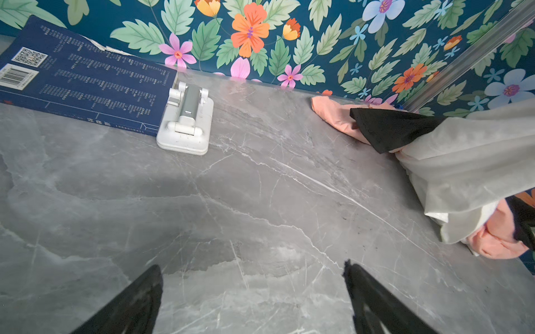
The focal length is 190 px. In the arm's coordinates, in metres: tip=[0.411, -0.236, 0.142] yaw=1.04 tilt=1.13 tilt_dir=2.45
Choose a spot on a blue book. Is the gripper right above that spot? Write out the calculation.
Blue book: at (84, 78)
Spot straight below the gripper: (213, 298)
Gap right in the image ≈ -0.205 m
Gap up in the image ≈ 0.226 m
Image right, in the arm's axes = (cos(yaw), sin(yaw)) = (cos(1.04), sin(1.04)) = (0.506, 0.862)
Image up, in the arm's axes = (-sin(yaw), cos(yaw)) = (-0.862, 0.506)
Move = gap right · image right + gap up · image up = -0.205 · (0.506, 0.862) + 0.226 · (-0.862, 0.506) = (-0.299, -0.062) m
Target = tip + move = (0.411, -0.236) + (-0.299, -0.062) = (0.112, -0.298) m
Distance to move = √((-0.299)² + (-0.062)²) = 0.305 m
Lined up (within 0.02 m)? 0.305 ≥ 0.02, so no
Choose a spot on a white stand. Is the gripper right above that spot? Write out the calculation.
White stand: at (187, 121)
Spot straight below the gripper: (213, 298)
Gap right in the image ≈ -0.066 m
Gap up in the image ≈ 0.184 m
Image right, in the arm's axes = (cos(yaw), sin(yaw)) = (cos(1.04), sin(1.04)) = (0.506, 0.862)
Image up, in the arm's axes = (-sin(yaw), cos(yaw)) = (-0.862, 0.506)
Move = gap right · image right + gap up · image up = -0.066 · (0.506, 0.862) + 0.184 · (-0.862, 0.506) = (-0.192, 0.036) m
Target = tip + move = (0.411, -0.236) + (-0.192, 0.036) = (0.219, -0.200) m
Distance to move = √((-0.192)² + 0.036²) = 0.195 m
Lined up (within 0.02 m)? 0.195 ≥ 0.02, so no
